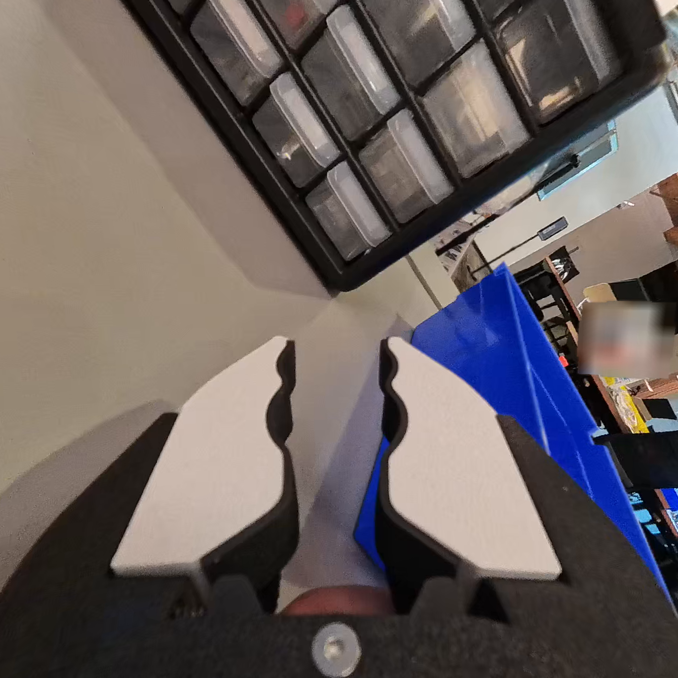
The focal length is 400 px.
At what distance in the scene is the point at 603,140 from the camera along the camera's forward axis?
1.590 meters

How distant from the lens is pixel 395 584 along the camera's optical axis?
0.605 ft

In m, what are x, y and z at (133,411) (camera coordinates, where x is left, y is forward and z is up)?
(0.071, 0.137, -0.027)

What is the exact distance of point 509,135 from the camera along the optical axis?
0.231 meters

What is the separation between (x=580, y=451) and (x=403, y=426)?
396 millimetres

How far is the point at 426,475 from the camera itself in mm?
75

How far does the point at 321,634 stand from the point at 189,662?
0.052 ft

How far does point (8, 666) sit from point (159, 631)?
1.9cm

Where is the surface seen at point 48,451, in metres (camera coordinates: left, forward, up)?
(0.082, 0.112, -0.033)

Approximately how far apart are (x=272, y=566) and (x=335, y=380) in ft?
0.593

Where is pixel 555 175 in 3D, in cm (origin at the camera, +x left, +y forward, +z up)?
(-85.8, 163.8, 62.6)

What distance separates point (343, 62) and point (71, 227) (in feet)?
0.598

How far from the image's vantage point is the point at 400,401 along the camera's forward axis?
96mm

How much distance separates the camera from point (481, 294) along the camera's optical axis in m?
0.352

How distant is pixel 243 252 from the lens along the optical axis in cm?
23.9

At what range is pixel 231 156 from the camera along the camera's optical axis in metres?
0.281

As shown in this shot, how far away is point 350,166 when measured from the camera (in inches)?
10.60
